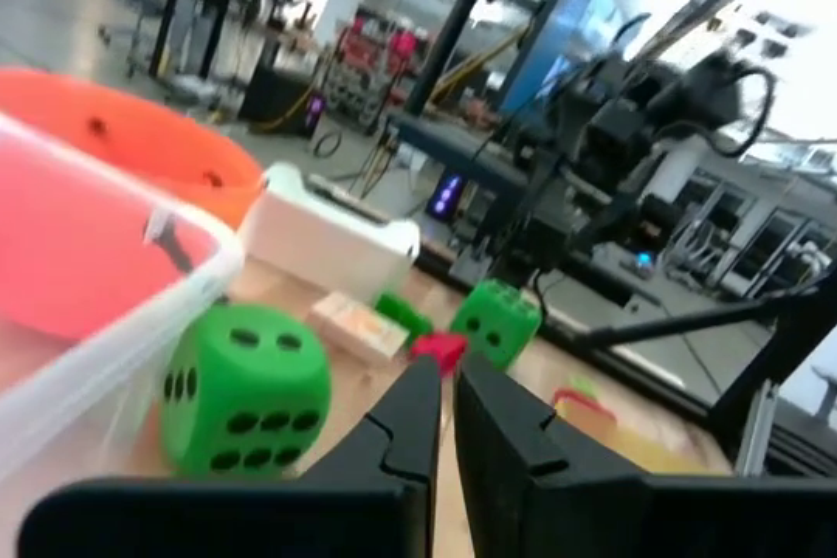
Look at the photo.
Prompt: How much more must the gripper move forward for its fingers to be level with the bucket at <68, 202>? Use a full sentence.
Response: Along the tool axis, the bucket at <68, 202> sits beyond the tool tip by 0.140 metres.

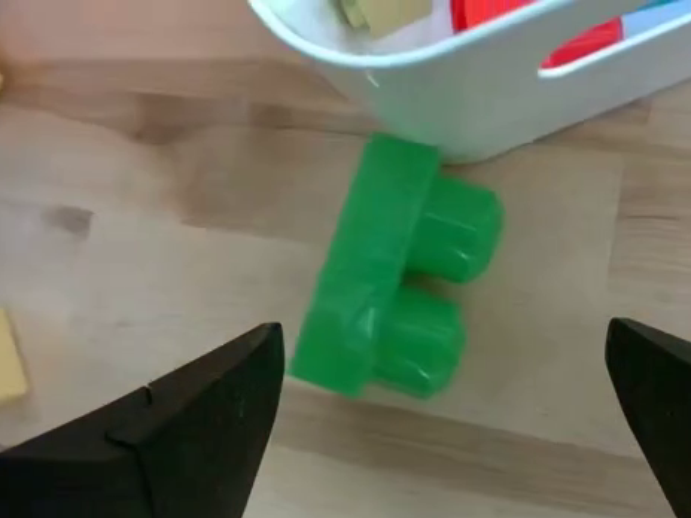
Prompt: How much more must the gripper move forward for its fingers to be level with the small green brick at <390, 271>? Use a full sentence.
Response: Along the tool axis, the small green brick at <390, 271> sits beyond the tool tip by 0.017 metres.

